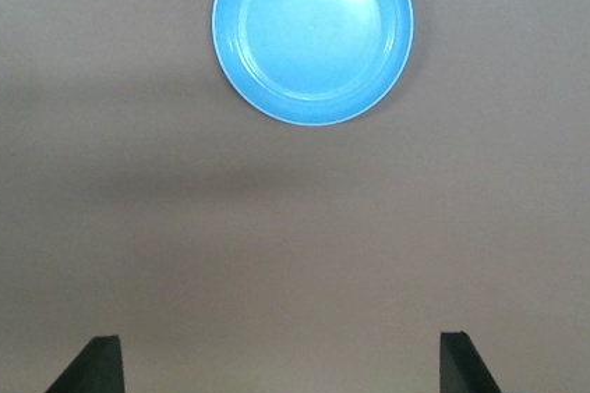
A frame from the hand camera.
How big is the sideways gap from the hand to the plate at x=311, y=16, and which way?
The TCP must translate sideways to align with the plate at x=311, y=16, by 0.9cm to the right.
Vertical misalignment, gripper frame, to the plate at x=311, y=16: how much and which way?
In the end effector frame, the vertical misalignment between the approach axis and the plate at x=311, y=16 is 14.7cm up.
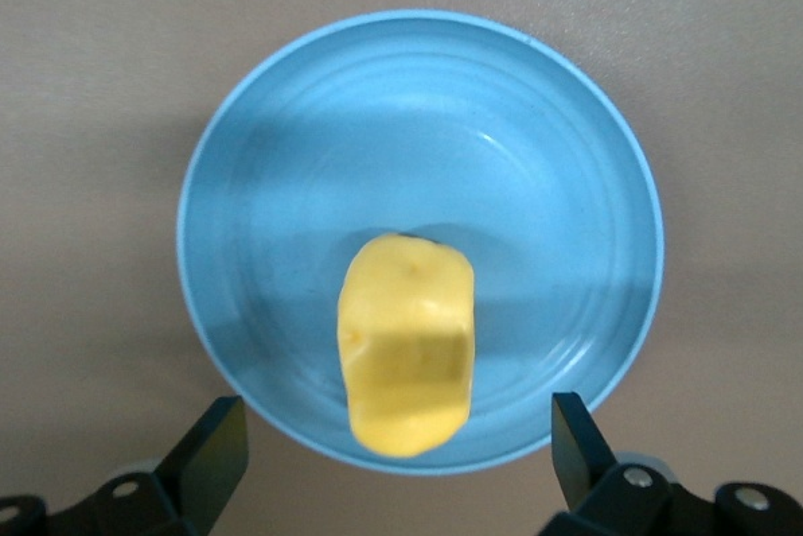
How big is the sideways gap from the hand to the plate at x=435, y=125, and which way?
The TCP must translate sideways to align with the plate at x=435, y=125, by 1.2cm to the right.
Vertical misalignment, gripper frame, to the plate at x=435, y=125: how much and which way?
In the end effector frame, the vertical misalignment between the approach axis and the plate at x=435, y=125 is 9.0cm up.
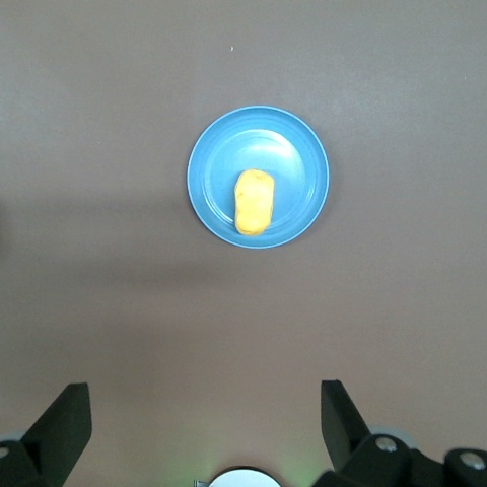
How big is the sideways gap from the hand to the plate at x=268, y=139, and which way?
The TCP must translate sideways to align with the plate at x=268, y=139, by 6.6cm to the right.
Vertical misalignment, gripper frame, to the plate at x=268, y=139: how much and which way?
In the end effector frame, the vertical misalignment between the approach axis and the plate at x=268, y=139 is 16.2cm up.
